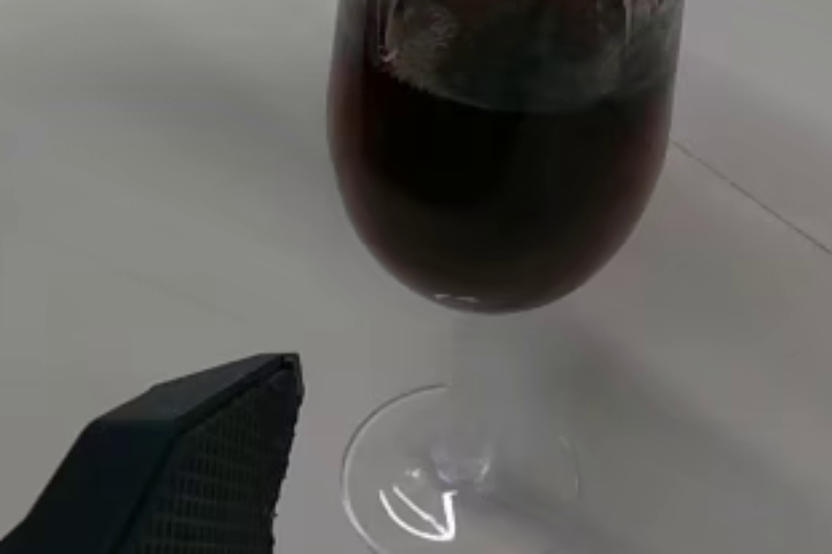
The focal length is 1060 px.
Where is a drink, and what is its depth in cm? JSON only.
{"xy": [501, 180], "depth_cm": 19.7}
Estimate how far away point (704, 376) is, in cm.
32.7
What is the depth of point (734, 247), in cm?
37.5
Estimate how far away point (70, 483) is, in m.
0.071
